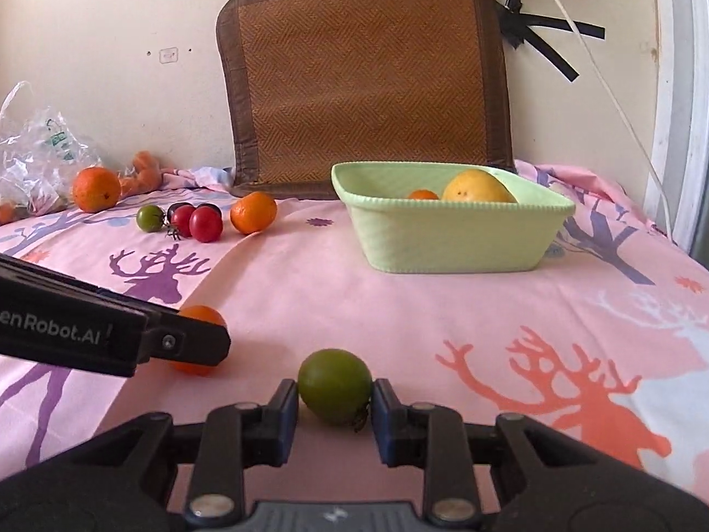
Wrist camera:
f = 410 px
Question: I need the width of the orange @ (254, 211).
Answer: Approximately 1.6 inches.

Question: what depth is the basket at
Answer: Depth: 9.9 inches.

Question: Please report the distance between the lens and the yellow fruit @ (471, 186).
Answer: Looks like 10.6 inches.

